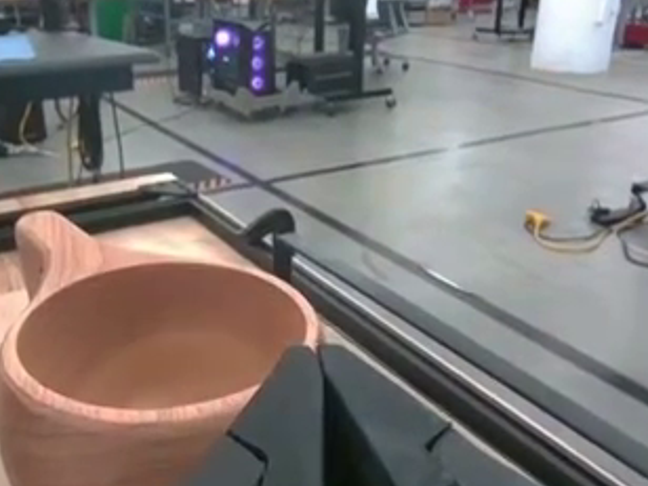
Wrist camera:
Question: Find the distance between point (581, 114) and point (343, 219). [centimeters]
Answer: 231.2 centimeters

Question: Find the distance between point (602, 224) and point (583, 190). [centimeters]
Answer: 37.6 centimeters

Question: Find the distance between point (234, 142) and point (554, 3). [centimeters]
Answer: 277.8 centimeters

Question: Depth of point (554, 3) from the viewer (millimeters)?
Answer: 5157 millimeters

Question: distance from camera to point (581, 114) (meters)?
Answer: 4.508 meters

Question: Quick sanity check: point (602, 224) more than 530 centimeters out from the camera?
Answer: no

